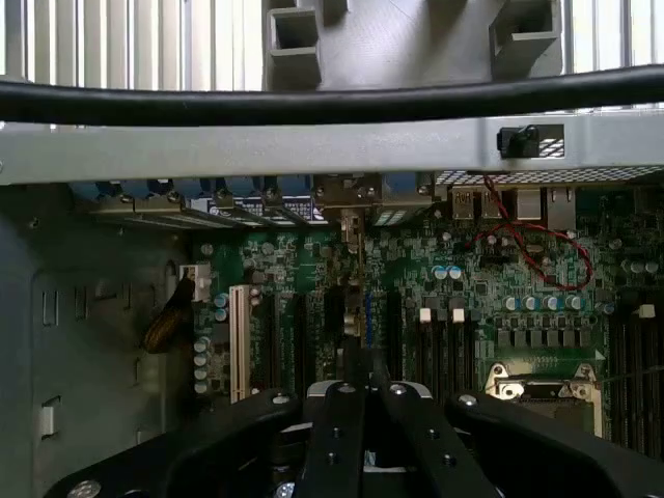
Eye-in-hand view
* **closer to camera (pixel <460, 402> vs pixel <321, 346>):** pixel <460, 402>
* **pixel <451, 439> distance to camera (inches):** 3.4
* **3D dist pixel <324, 140> to pixel <451, 439> (inches):** 3.4
* **pixel <324, 140> vs pixel <535, 229> closest:** pixel <324, 140>
* **distance between pixel <174, 281> and pixel <535, 229> (inches):** 9.4
* **pixel <174, 281> distance from lens (inches):** 10.6
* **pixel <476, 201> distance to camera (inches):** 10.1
